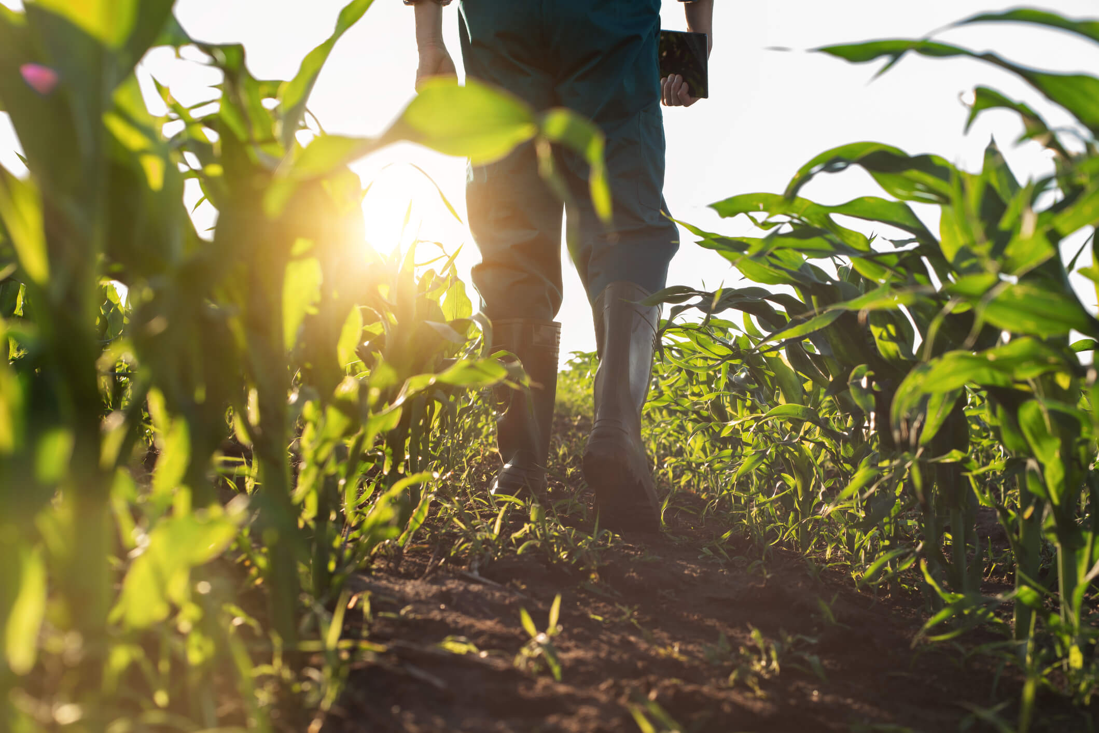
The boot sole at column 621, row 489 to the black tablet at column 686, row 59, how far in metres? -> 0.87
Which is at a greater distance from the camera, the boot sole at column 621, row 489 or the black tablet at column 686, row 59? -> black tablet
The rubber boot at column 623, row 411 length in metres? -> 0.38
